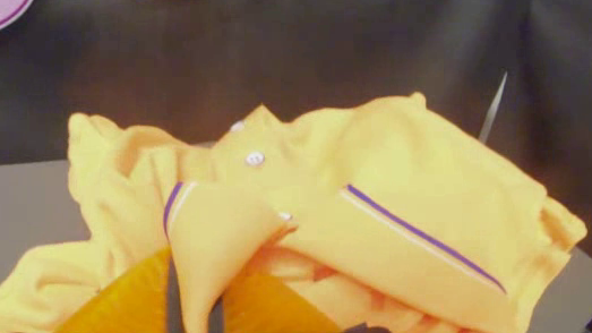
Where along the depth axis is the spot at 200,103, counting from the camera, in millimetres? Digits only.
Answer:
477
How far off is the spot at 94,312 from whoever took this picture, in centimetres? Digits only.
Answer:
9.0
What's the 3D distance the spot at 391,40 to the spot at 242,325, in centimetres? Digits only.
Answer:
55.9
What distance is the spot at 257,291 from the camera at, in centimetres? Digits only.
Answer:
11.8
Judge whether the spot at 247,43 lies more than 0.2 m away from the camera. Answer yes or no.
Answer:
Yes
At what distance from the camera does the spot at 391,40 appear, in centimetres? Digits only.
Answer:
55.3
